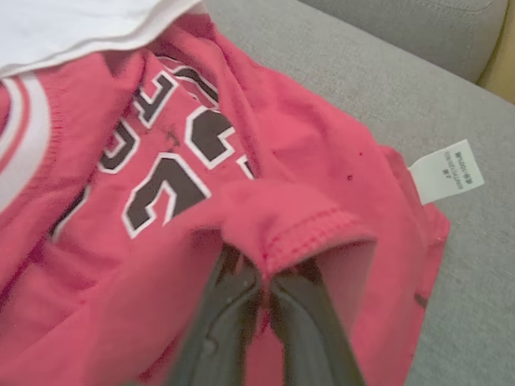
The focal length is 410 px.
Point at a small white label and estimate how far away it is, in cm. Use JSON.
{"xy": [447, 172], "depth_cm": 20.5}
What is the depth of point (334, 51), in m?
0.310
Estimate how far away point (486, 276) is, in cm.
22.8
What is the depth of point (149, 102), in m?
0.202
